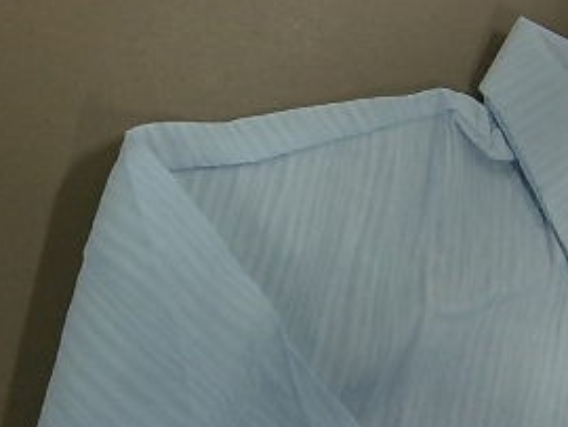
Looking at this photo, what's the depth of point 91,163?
Roughly 0.310 metres.
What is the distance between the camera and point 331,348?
I'd say 0.348 metres.
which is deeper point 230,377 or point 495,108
It's point 495,108.
